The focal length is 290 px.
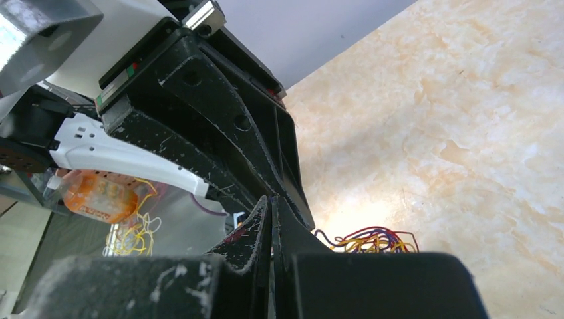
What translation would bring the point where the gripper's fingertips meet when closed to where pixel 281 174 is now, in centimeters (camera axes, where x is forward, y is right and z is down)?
(1.9, 0.4, -1.3)

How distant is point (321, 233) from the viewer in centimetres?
43.8

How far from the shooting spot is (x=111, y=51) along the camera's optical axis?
12.6 cm

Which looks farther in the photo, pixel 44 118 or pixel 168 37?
pixel 44 118

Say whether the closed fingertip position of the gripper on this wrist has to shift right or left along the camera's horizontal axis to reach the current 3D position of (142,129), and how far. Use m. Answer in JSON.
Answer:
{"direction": "left", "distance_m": 0.062}

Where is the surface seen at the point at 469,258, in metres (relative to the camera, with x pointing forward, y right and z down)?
(0.316, 0.208, 0.107)

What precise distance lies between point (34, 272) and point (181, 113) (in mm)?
4153

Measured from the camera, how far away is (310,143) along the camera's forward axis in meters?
0.54

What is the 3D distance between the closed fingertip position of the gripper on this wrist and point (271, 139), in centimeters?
4.3

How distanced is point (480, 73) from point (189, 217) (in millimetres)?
595

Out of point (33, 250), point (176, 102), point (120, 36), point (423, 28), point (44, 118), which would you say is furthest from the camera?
point (33, 250)

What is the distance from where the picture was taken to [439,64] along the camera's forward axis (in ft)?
1.48

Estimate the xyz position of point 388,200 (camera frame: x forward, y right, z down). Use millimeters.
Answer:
(400, 149, 54)

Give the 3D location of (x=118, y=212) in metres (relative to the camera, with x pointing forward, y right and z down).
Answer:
(0.754, -0.433, 0.134)

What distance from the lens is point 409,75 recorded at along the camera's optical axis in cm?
47.5

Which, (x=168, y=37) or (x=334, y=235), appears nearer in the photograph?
(x=168, y=37)

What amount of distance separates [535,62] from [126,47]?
1.548ft

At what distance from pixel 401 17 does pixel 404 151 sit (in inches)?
11.65

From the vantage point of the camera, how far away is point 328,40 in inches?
24.82

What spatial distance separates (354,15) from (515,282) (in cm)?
53.4

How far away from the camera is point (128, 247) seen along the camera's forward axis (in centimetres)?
71.3

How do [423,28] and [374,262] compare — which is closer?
[374,262]

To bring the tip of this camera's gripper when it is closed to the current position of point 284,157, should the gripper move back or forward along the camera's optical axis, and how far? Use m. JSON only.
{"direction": "forward", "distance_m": 0.042}

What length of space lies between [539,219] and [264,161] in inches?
12.52

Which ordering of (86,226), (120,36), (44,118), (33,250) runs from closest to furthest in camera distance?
(120,36)
(44,118)
(86,226)
(33,250)

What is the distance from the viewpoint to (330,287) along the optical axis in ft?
0.10

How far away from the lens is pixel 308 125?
0.56 metres
